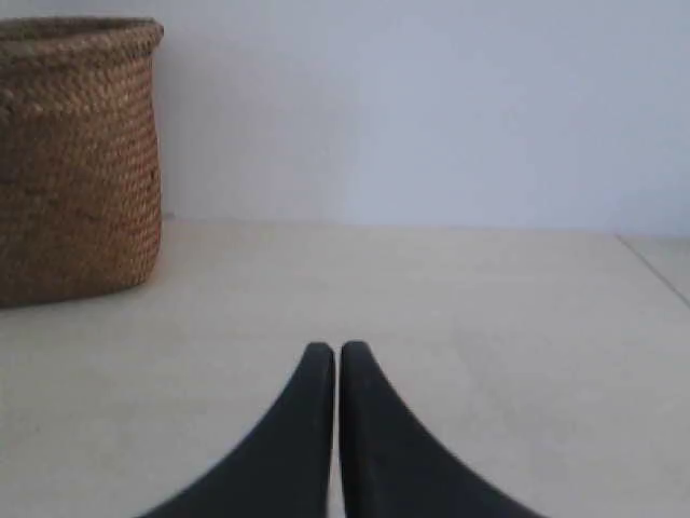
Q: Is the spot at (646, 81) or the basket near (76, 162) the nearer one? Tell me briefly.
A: The basket near (76, 162) is the nearer one.
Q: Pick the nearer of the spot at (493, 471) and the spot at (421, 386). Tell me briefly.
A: It's the spot at (493, 471).
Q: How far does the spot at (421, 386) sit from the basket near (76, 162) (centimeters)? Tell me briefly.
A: My estimate is 34.3 cm.
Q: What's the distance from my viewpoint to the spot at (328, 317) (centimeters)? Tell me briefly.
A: Approximately 50.7 cm.
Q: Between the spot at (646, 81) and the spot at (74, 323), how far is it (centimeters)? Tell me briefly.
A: roughly 65.1 cm
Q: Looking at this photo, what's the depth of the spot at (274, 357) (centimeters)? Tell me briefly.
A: About 45.2 cm.
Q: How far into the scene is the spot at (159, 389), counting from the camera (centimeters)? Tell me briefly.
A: 41.3 cm, roughly.
